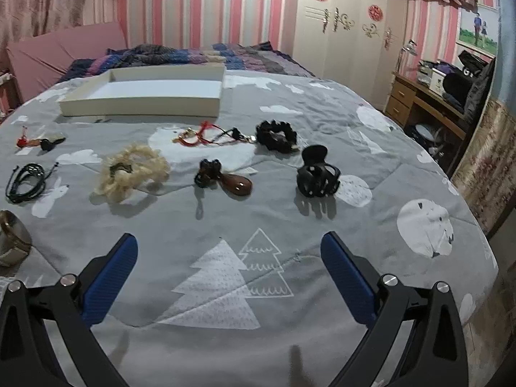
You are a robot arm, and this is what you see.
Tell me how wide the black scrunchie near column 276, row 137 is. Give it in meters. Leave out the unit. 0.061
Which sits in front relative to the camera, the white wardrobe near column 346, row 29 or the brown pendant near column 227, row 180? brown pendant
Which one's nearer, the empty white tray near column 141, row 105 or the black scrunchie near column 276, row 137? black scrunchie
